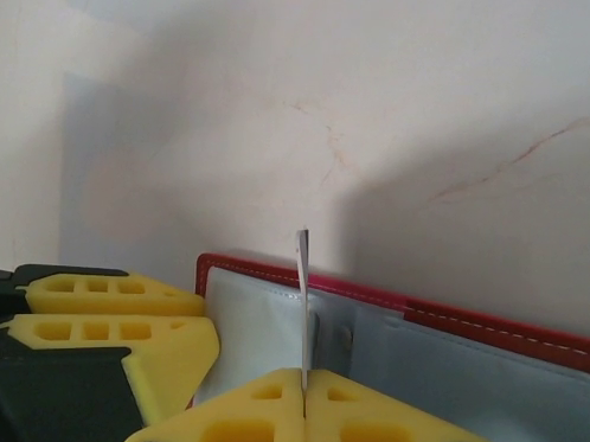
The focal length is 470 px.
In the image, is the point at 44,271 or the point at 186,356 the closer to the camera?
the point at 186,356

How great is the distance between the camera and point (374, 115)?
0.444 feet

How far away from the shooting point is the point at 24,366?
0.12 metres

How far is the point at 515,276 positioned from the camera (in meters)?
0.10

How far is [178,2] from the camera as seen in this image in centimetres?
22.2

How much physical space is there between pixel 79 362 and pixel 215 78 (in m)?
0.12

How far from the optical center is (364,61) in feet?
0.46

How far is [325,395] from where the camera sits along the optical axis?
7.9 centimetres

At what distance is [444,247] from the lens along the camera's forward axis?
4.61 inches

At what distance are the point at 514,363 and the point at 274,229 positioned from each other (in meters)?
0.09

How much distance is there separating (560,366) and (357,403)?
0.156 feet

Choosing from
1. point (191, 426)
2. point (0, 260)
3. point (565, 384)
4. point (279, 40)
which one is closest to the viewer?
point (191, 426)

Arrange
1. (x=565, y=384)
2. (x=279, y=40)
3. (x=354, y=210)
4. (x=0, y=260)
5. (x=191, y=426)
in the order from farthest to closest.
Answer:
1. (x=0, y=260)
2. (x=279, y=40)
3. (x=354, y=210)
4. (x=565, y=384)
5. (x=191, y=426)

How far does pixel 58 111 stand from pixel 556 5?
34.1 centimetres

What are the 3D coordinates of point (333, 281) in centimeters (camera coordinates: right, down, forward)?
(1.2, 1.8, 14.1)

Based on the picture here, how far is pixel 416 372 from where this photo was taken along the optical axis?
117 mm

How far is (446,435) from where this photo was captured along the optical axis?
6.6 centimetres

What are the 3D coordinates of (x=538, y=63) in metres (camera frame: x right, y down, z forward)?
(0.054, -0.035, 0.103)

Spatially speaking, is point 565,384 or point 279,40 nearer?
point 565,384

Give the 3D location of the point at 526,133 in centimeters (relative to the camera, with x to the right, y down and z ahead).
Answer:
(5.2, -2.0, 10.4)

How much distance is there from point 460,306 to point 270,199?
7.9 cm

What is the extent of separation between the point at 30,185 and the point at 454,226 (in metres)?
0.39
